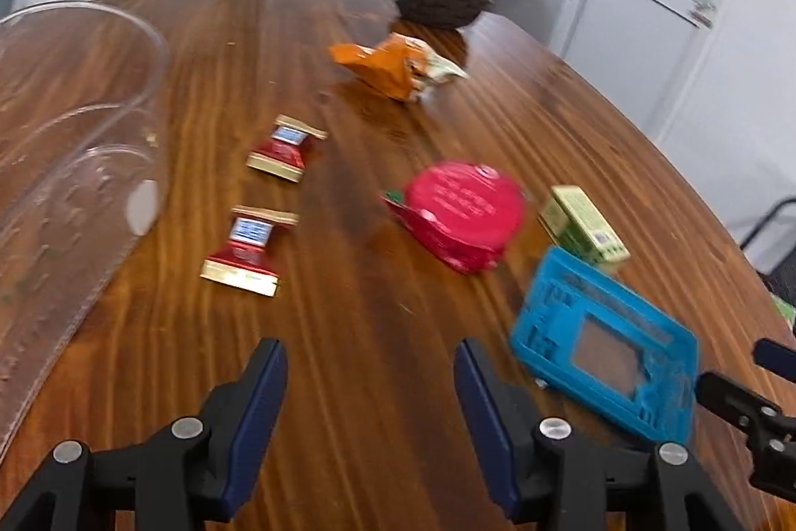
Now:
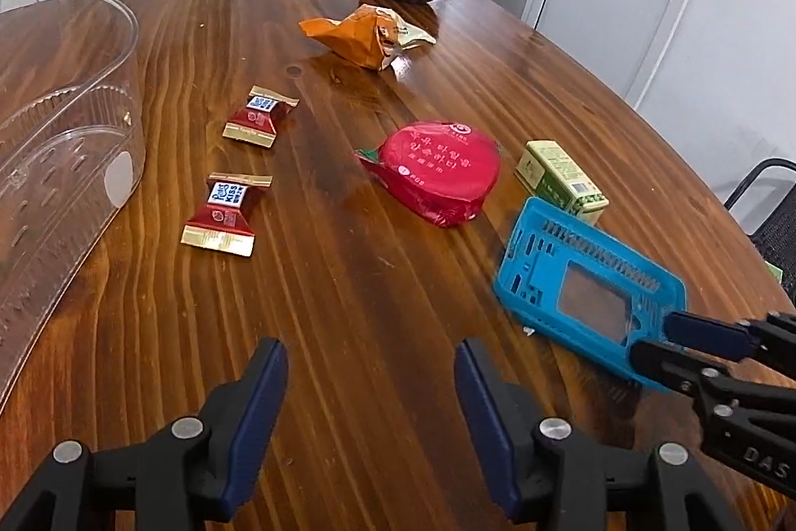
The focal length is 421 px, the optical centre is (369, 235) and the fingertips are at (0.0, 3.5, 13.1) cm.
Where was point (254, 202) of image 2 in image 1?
[277, 239]
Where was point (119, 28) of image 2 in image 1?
[146, 46]
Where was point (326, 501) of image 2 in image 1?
out of view
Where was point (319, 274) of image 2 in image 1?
[338, 316]
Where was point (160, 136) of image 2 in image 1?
[185, 160]
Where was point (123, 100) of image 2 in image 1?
[148, 121]
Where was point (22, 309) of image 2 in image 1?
[39, 332]
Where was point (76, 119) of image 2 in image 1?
[100, 137]
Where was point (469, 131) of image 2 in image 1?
[495, 175]
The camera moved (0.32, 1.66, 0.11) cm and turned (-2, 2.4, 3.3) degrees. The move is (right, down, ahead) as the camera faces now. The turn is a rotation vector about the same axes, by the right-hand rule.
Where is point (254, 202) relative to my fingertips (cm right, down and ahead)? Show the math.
Match in image 1: (277, 239)
Lens distortion: small
Without the rotation = (277, 239) rotated by (2, -2.4, -3.3) degrees = (258, 230)
Disparity in y = 230 - 202 = 28 px
Pixels from centre = 230 - 235 = -5 px
Depth = (focal length × move down - pixels from centre × move ahead) / disparity = (421 × 1.66 - (-5) × 0.11) / 28 = (698.86 - (-0.55)) / 28 = 699.41 / 28 = 25.0 cm
Right of the camera ≈ -7.0 cm
Down from the camera ≈ -2.0 cm
From the fingertips = (right, down, depth) - fingertips = (-7.0, -2.0, 25.0) - (0.0, 3.5, 13.1) = (-7.0, -5.5, 11.9) cm
Between the fingers? no
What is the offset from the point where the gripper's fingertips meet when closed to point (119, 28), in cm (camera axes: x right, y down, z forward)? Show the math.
Match in image 1: (146, 46)
Lens distortion: too large to triangulate
Depth by eye ≈ 20.4 cm
Right of the camera ≈ -15.5 cm
Down from the camera ≈ -12.8 cm
From the fingertips = (right, down, depth) - fingertips = (-15.5, -12.8, 20.4) - (0.0, 3.5, 13.1) = (-15.5, -16.3, 7.3) cm
Between the fingers? no
